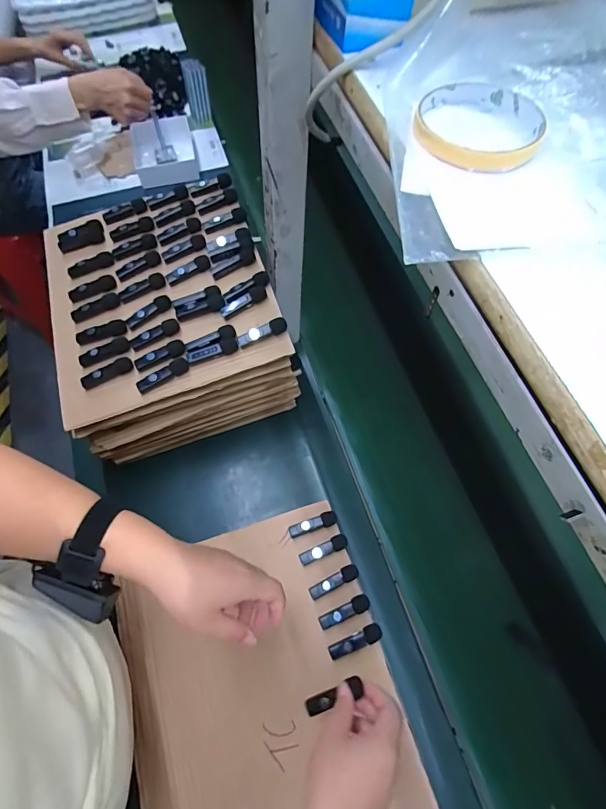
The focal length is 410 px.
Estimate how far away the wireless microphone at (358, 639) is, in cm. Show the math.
Opposite edges: (330, 656), (381, 629)
Physical span across the line of sight ≈ 6.9 cm
Apparent span = √((381 - 330)² + (656 - 629)²) = 58 px
Distance = focal length × physical span / apparent span = 410 × 6.9 / 58 = 48.8 cm
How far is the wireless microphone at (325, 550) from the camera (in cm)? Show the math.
Opposite edges: (300, 562), (346, 539)
Physical span across the line of sight ≈ 6.7 cm
Apparent span = √((346 - 300)² + (562 - 539)²) = 51 px
Distance = focal length × physical span / apparent span = 410 × 6.7 / 51 = 53.9 cm
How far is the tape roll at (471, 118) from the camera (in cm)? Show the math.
Opposite edges: (412, 127), (546, 127)
Physical span across the line of sight ≈ 8.7 cm
Apparent span = 546 - 412 = 134 px
Distance = focal length × physical span / apparent span = 410 × 8.7 / 134 = 26.6 cm
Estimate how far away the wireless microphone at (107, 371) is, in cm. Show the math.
Opposite edges: (81, 384), (132, 362)
Physical span across the line of sight ≈ 7.0 cm
Apparent span = √((132 - 81)² + (384 - 362)²) = 56 px
Distance = focal length × physical span / apparent span = 410 × 7.0 / 56 = 51.2 cm
